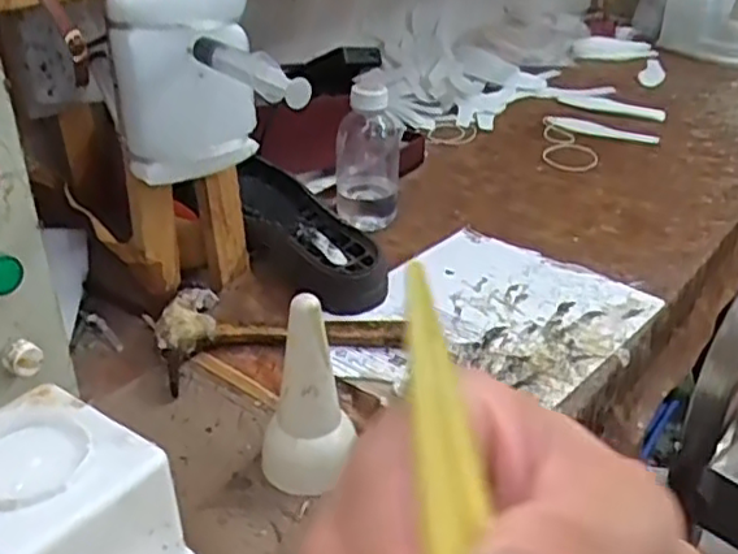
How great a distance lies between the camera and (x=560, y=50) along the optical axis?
152.6cm

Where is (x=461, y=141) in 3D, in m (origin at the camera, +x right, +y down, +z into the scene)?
(0.139, -0.202, 1.156)

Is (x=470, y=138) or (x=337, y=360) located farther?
(x=470, y=138)

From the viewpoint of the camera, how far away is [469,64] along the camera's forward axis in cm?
143.6

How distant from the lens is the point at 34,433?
429mm

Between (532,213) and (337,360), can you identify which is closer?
(337,360)

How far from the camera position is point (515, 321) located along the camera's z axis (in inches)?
28.36

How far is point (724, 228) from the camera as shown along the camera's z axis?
90.7 centimetres

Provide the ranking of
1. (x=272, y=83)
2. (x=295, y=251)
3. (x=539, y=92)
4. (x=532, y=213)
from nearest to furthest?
(x=272, y=83) < (x=295, y=251) < (x=532, y=213) < (x=539, y=92)

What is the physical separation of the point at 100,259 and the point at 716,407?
542 millimetres

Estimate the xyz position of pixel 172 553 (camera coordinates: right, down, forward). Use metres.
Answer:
(-0.112, 0.157, 0.440)

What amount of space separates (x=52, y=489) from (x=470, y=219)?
0.63 meters

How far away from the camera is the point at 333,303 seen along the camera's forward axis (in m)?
0.74

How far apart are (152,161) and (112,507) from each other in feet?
1.08

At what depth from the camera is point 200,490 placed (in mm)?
546

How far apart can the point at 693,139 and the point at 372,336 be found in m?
0.73

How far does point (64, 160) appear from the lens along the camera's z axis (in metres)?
0.84

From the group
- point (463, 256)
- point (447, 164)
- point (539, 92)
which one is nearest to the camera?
point (463, 256)

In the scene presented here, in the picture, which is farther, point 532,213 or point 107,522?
point 532,213

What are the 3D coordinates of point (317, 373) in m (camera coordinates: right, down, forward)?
(-0.034, 0.064, 0.512)

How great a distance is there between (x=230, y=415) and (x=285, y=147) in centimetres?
49.8

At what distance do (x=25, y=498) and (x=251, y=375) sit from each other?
28.4 cm

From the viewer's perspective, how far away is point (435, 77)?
52.06 inches
